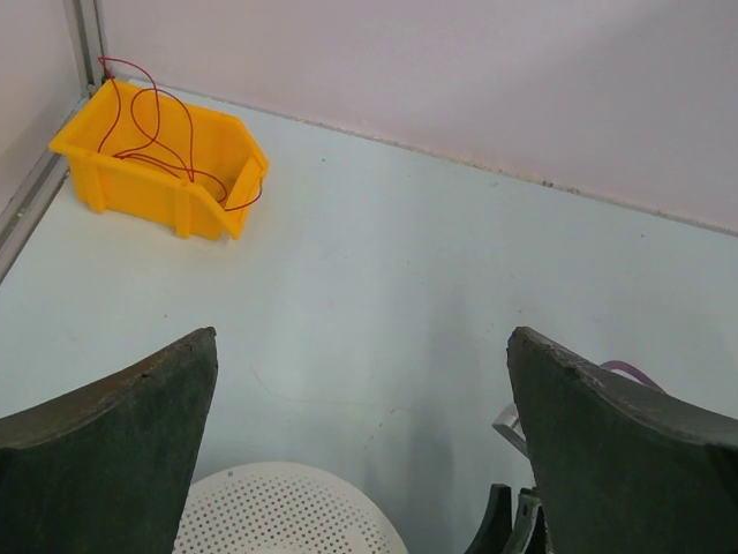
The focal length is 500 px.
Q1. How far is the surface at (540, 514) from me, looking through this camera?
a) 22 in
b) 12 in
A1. b

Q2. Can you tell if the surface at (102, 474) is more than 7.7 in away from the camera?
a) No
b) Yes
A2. a

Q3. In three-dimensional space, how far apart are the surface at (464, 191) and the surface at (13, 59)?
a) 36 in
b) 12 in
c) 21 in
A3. c

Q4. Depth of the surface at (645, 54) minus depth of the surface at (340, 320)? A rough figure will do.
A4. 4 in.

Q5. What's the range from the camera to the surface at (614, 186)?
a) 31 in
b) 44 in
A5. a

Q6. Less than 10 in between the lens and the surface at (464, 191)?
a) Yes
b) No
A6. b

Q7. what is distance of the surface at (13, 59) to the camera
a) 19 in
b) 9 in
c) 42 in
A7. a

